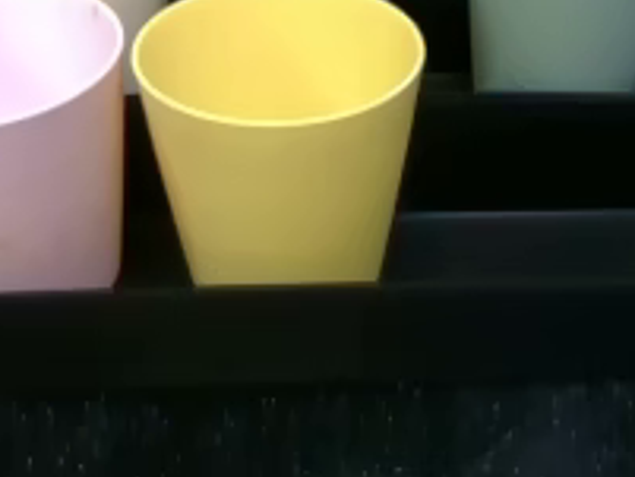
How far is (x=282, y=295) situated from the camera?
0.275m

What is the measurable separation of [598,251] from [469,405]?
0.269ft

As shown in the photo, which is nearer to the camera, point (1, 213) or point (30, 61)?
point (1, 213)

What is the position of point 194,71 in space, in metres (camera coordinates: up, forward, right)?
(0.050, 0.302, -0.036)

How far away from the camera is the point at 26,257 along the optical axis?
0.923 ft

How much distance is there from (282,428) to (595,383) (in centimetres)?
9.3

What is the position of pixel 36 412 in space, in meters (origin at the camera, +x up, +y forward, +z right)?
(-0.047, 0.298, -0.078)

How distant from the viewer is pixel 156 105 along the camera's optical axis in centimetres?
26.1

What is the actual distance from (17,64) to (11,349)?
8.4cm

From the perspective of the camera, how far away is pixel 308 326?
0.284m

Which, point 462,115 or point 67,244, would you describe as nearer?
point 67,244

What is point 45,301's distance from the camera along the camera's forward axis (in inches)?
10.76

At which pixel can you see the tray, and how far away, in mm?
(336, 326), 284 mm

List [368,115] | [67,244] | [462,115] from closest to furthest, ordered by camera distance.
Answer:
1. [368,115]
2. [67,244]
3. [462,115]

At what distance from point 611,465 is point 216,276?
4.74 inches

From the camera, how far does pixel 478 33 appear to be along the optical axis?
0.369 metres

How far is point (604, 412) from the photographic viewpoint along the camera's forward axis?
0.978 ft

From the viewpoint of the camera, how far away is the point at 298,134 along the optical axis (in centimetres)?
24.9
